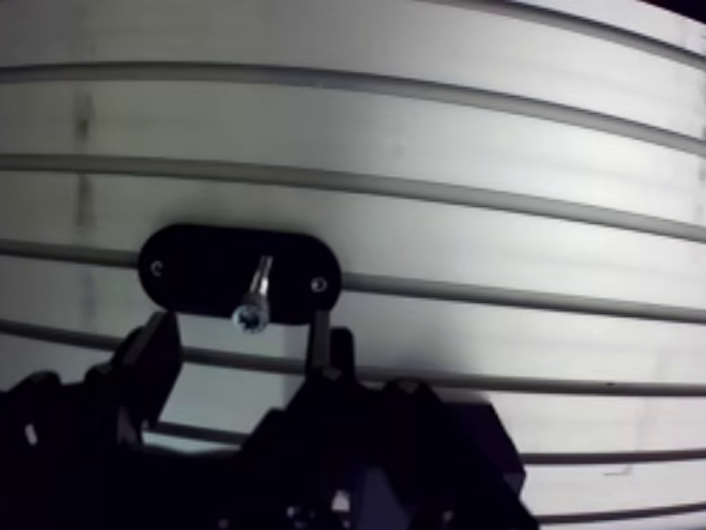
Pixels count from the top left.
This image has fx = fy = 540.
Q: distance between the spot at (608, 182) and the spot at (495, 286)? Report lengths in centimetres.
=> 8.4cm.
So how far away from us is the spot at (495, 286) in this picture? Report lengths in centimetres.
=> 27.7cm.
Tell me the distance between the camera and the spot at (33, 272). Report lengths in centimetres.
=> 27.0cm.
Quick one: the spot at (319, 329) nearer the lens than the spot at (668, 340)? (yes/no)
=> Yes.
